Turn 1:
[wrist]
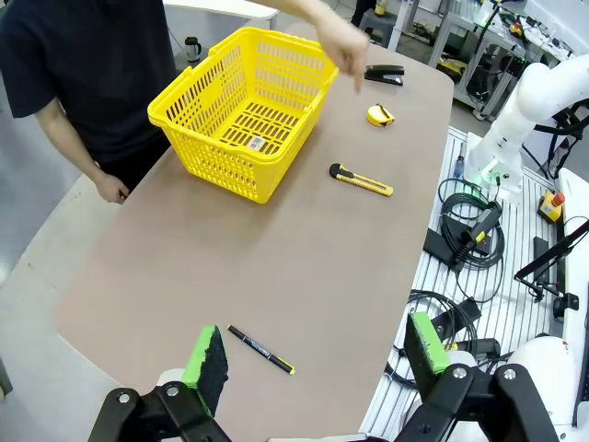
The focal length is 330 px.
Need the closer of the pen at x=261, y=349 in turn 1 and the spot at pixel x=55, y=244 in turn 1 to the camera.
pen at x=261, y=349 in turn 1
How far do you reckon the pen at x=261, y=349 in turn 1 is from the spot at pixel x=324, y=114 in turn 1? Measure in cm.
57.3
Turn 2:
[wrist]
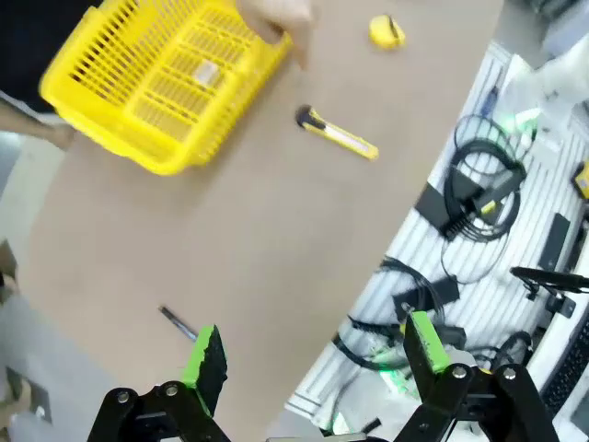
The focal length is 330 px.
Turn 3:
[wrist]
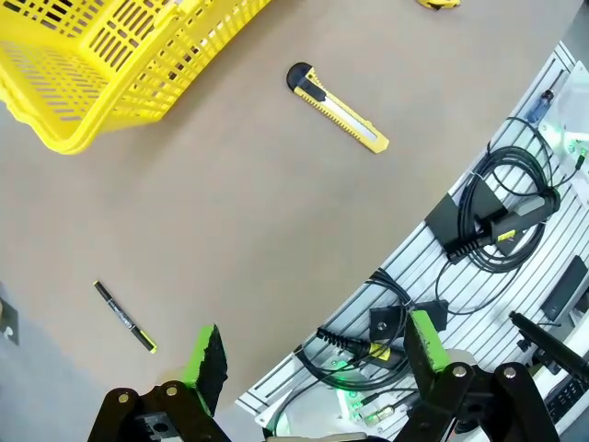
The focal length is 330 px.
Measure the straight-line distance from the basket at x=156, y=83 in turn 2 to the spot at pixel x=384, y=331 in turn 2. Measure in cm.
65.0
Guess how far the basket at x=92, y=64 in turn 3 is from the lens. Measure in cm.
35.5
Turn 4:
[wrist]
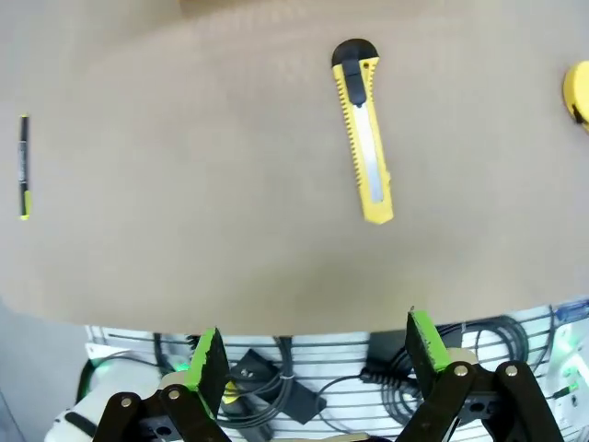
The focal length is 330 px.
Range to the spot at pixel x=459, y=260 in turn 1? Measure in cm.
76.4
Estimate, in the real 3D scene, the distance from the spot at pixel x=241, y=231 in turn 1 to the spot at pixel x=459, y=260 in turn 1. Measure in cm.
54.1
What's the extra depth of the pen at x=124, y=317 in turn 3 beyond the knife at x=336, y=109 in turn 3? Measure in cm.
6.0
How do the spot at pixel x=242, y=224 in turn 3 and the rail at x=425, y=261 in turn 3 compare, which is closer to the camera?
spot at pixel x=242, y=224 in turn 3
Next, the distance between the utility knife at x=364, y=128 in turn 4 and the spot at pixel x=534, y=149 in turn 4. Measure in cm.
15.3
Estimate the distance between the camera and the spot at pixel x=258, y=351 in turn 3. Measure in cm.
43.6
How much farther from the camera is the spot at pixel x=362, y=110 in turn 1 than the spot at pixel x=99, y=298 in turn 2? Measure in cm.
30.6
